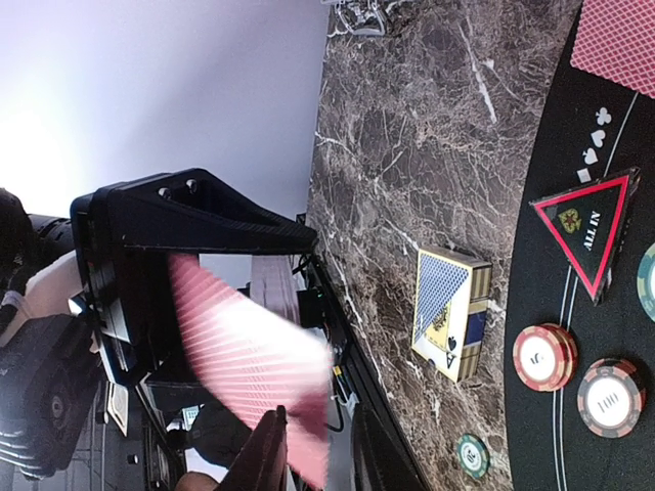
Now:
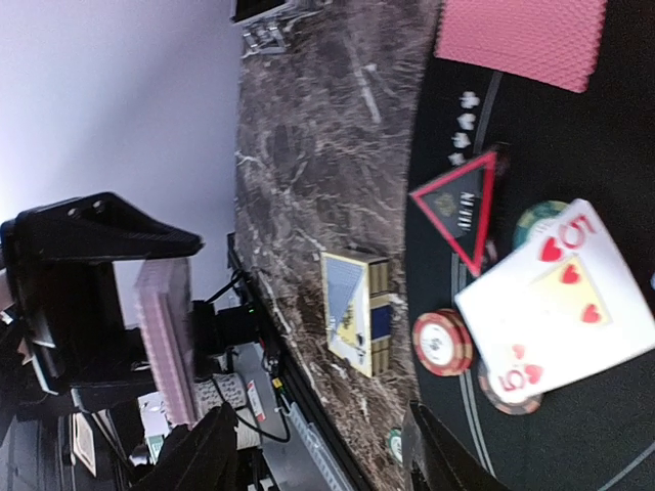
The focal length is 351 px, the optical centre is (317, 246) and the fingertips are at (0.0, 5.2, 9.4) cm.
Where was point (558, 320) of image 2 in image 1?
out of view
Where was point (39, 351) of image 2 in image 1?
[109, 342]
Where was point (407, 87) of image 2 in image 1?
[532, 91]
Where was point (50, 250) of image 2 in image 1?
[136, 235]
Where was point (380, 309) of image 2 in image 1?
[476, 315]
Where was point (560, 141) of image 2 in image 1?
out of view
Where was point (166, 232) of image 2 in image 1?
[276, 223]
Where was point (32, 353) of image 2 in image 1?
[100, 344]
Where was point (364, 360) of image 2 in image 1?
[453, 365]
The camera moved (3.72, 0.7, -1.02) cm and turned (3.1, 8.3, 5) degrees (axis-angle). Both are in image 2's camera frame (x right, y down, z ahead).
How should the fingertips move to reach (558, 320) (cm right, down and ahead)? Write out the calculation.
Match in image 1: out of view, so can't triangulate
Depth ≈ 12.1 cm
Right of the camera ≈ 10.1 cm
Down from the camera ≈ 3.1 cm
Offset = (right, down, depth) − fingertips = (10.1, 3.1, 12.1) − (0.0, 5.2, 9.4) = (10.1, -2.1, 2.7) cm
Between the fingers? no
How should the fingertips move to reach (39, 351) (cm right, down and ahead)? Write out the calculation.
Match in image 1: (109, 342)
Lens distortion: too large to triangulate
Depth ≈ 14.2 cm
Right of the camera ≈ -15.0 cm
Down from the camera ≈ 5.7 cm
Offset = (right, down, depth) − fingertips = (-15.0, 5.7, 14.2) − (0.0, 5.2, 9.4) = (-15.0, 0.5, 4.8) cm
Between the fingers? no
